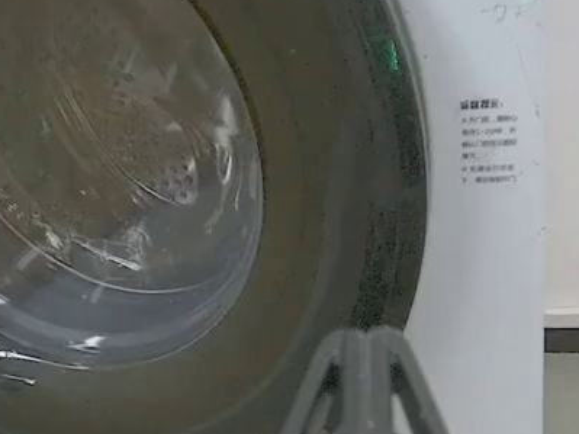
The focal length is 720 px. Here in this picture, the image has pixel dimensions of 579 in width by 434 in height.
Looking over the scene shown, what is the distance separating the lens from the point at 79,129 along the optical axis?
0.504 meters

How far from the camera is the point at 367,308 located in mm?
394

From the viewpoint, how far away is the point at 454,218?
398mm

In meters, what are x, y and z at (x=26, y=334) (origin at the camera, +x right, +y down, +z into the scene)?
(-0.197, 0.089, 0.543)

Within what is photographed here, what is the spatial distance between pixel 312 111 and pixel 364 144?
0.032 m

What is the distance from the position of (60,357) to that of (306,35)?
31.8 centimetres

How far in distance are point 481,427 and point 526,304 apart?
0.098 meters

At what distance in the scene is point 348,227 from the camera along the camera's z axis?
1.254 ft

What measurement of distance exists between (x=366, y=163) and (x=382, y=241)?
1.69 inches

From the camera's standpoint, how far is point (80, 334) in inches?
21.34

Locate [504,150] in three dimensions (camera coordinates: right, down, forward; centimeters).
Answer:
(11.4, -3.5, 37.6)

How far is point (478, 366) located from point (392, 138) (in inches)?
6.60

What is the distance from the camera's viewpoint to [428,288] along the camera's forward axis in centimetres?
41.9

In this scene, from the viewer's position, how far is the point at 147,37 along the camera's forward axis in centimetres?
45.1

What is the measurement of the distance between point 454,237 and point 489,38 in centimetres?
10.9

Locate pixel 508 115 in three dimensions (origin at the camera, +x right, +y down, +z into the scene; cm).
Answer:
(11.3, -5.2, 36.9)

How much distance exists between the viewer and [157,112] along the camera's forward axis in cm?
47.8

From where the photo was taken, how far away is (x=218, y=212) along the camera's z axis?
492mm
